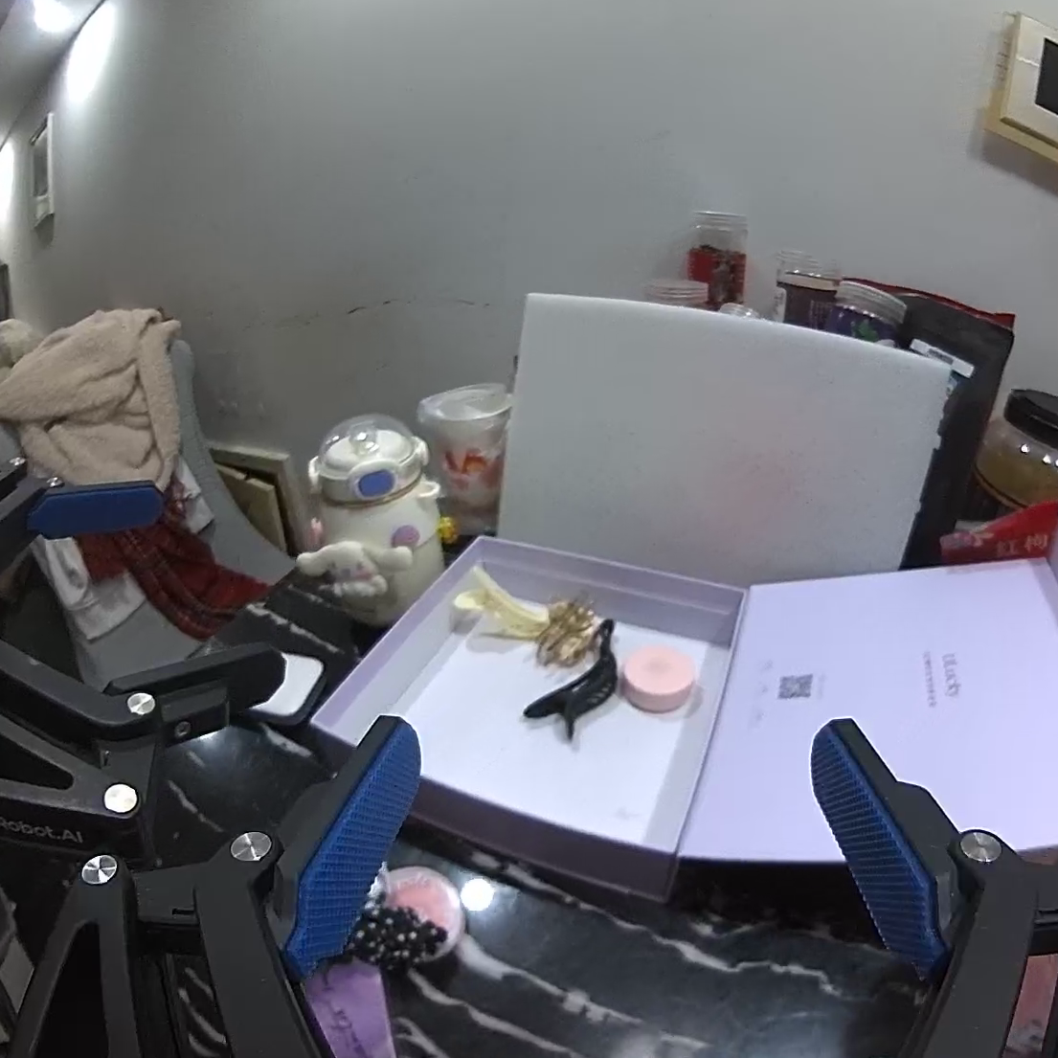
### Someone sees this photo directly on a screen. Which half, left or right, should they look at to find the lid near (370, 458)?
left

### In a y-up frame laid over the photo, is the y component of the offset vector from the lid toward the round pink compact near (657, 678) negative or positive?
negative

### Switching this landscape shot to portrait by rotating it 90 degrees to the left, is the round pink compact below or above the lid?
above

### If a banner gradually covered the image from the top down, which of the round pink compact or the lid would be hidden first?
the lid

